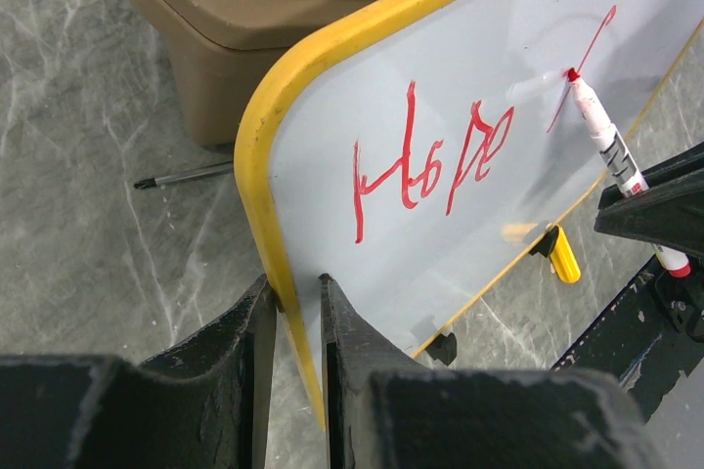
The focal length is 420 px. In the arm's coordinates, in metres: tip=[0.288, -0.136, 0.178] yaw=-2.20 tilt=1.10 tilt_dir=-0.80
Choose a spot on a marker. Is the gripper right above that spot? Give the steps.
Marker: pixel (622, 166)
Spot straight below the gripper: (300, 286)
Offset right in the picture ~ 0.149 m
Offset up in the picture ~ 0.059 m
Picture right, in the arm's axes = (cos(yaw), sin(yaw)) = (cos(-2.20), sin(-2.20)) = (-0.589, -0.808)
Picture up, in the arm's axes = (-sin(yaw), cos(yaw)) = (0.808, -0.589)
Move = offset right * picture right + offset up * picture up = 0.149 * (-0.589, -0.808) + 0.059 * (0.808, -0.589) = (-0.040, -0.155) m
Target = tip + move = (0.288, -0.136) + (-0.040, -0.155) = (0.248, -0.291) m
Distance to move = sqrt((-0.040)**2 + (-0.155)**2) = 0.160 m
Lined up (within 0.02 m)? 0.160 >= 0.02, so no
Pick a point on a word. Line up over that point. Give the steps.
Word: pixel (487, 151)
Spot straight below the gripper: (300, 286)
Offset right in the picture ~ 0.072 m
Offset up in the picture ~ 0.055 m
Picture right, in the arm's axes = (cos(yaw), sin(yaw)) = (cos(-2.20), sin(-2.20)) = (-0.589, -0.808)
Picture up, in the arm's axes = (-sin(yaw), cos(yaw)) = (0.808, -0.589)
Move = offset right * picture right + offset up * picture up = 0.072 * (-0.589, -0.808) + 0.055 * (0.808, -0.589) = (0.002, -0.091) m
Target = tip + move = (0.288, -0.136) + (0.002, -0.091) = (0.290, -0.227) m
Distance to move = sqrt(0.002**2 + (-0.091)**2) = 0.091 m
Lined up before moving (within 0.02 m)? 0.091 >= 0.02, so no
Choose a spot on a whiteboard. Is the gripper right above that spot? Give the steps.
Whiteboard: pixel (412, 248)
Spot straight below the gripper: (300, 286)
Offset right in the picture ~ 0.052 m
Offset up in the picture ~ 0.018 m
Picture right, in the arm's axes = (cos(yaw), sin(yaw)) = (cos(-2.20), sin(-2.20)) = (-0.589, -0.808)
Picture up, in the arm's axes = (-sin(yaw), cos(yaw)) = (0.808, -0.589)
Move = offset right * picture right + offset up * picture up = 0.052 * (-0.589, -0.808) + 0.018 * (0.808, -0.589) = (-0.016, -0.053) m
Target = tip + move = (0.288, -0.136) + (-0.016, -0.053) = (0.272, -0.189) m
Distance to move = sqrt((-0.016)**2 + (-0.053)**2) = 0.055 m
Lined up (within 0.02 m)? 0.055 >= 0.02, so no
